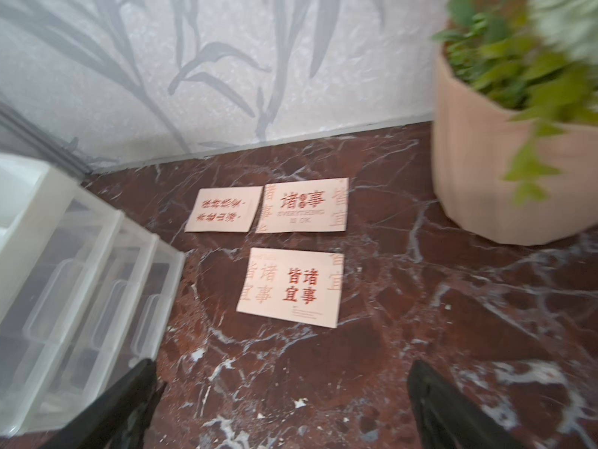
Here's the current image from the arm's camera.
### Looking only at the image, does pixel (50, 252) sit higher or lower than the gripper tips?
Higher.

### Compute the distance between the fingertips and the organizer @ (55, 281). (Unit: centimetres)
29.6 cm.

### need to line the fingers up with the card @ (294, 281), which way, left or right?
Right.

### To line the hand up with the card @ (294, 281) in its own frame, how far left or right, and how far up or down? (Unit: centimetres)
Right 1.8 cm / down 14.0 cm.

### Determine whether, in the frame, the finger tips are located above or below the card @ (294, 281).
Below.

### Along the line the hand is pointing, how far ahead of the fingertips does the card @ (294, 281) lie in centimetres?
22.8 cm.

